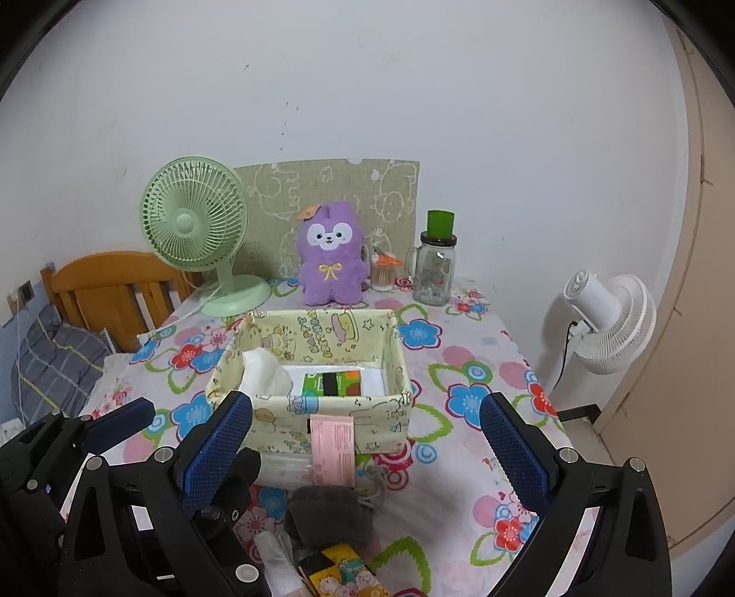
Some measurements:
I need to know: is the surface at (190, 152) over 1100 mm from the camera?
No
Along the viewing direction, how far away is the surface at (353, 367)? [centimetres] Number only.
39.1
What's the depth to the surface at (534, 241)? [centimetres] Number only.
62.8
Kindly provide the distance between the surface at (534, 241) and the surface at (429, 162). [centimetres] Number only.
34.3
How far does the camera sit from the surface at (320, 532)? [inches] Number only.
7.1
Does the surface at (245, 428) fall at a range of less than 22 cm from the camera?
Yes
